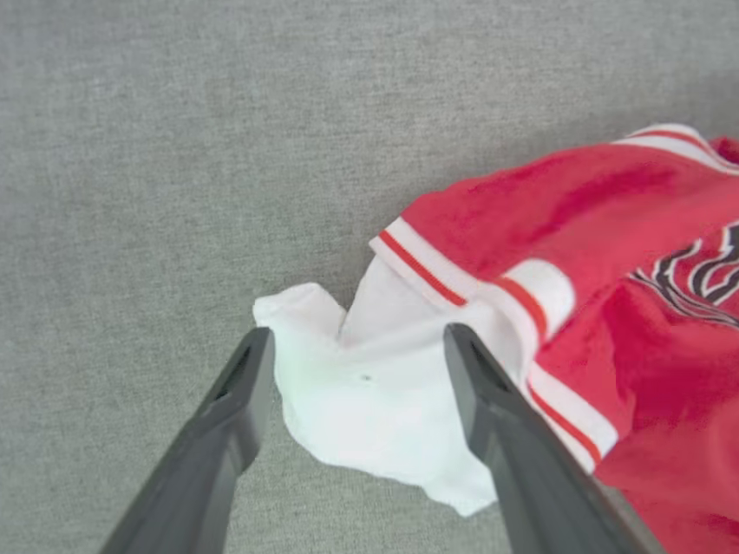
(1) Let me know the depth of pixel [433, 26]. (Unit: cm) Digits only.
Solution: 16.4
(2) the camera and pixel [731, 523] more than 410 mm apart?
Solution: no
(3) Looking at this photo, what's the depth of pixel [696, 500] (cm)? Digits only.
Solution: 15.0
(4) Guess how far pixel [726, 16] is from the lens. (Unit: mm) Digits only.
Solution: 174
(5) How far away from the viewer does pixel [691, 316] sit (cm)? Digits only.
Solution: 14.3
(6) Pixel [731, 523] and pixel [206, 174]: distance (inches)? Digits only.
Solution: 9.7
